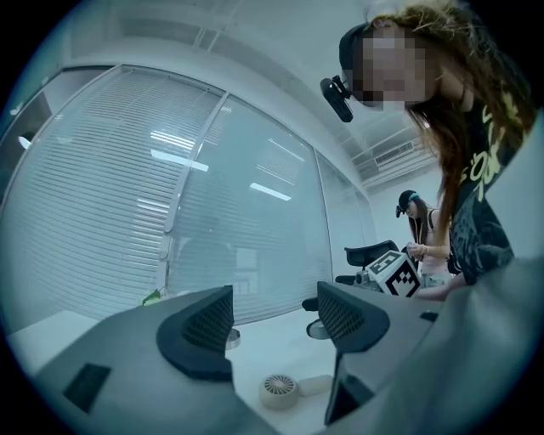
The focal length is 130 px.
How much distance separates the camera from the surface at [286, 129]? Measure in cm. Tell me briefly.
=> Estimated at 113.1cm.
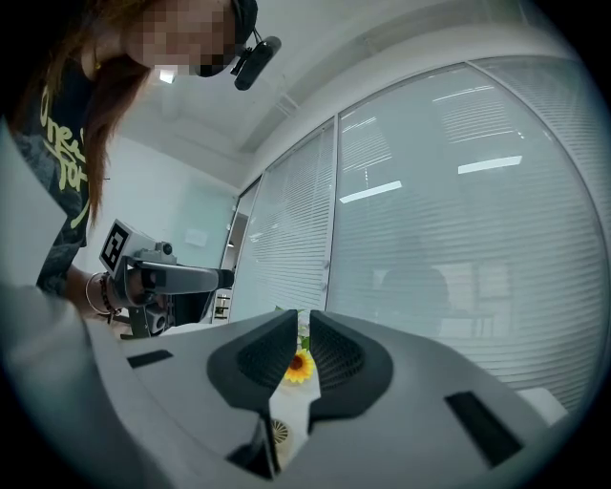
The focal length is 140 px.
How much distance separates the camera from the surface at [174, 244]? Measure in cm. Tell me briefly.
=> Estimated at 152.0cm.
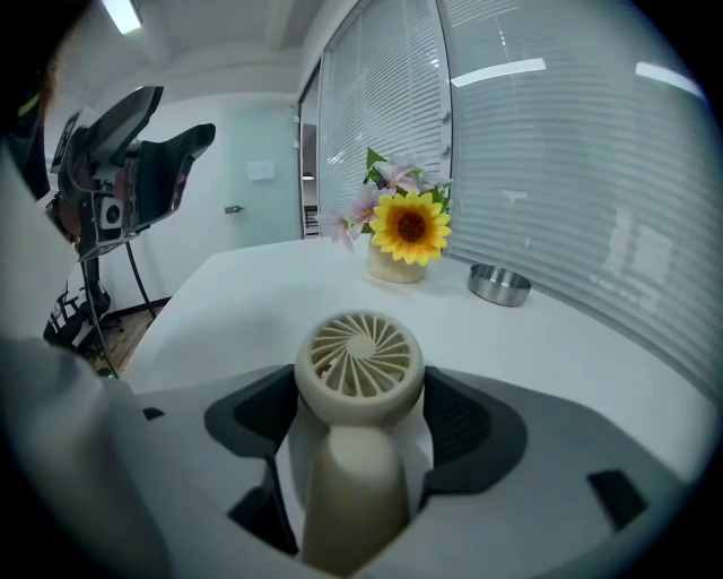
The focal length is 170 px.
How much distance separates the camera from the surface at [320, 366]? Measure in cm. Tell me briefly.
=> Estimated at 7.2cm.
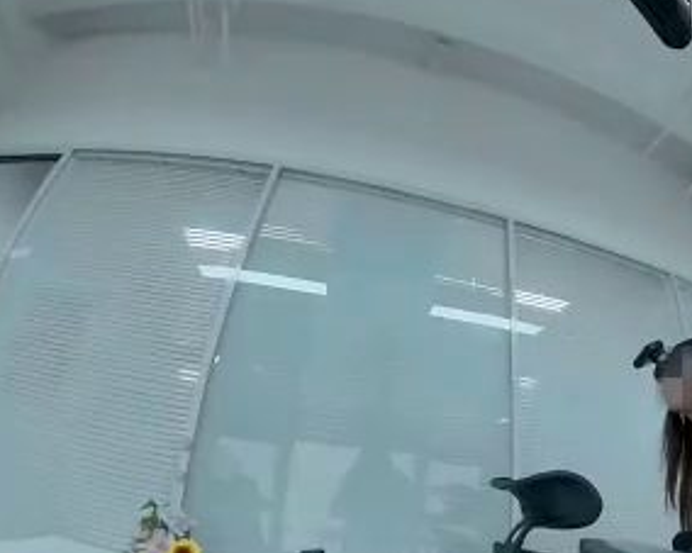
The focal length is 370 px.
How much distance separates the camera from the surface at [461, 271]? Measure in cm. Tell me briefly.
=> Estimated at 143.1cm.
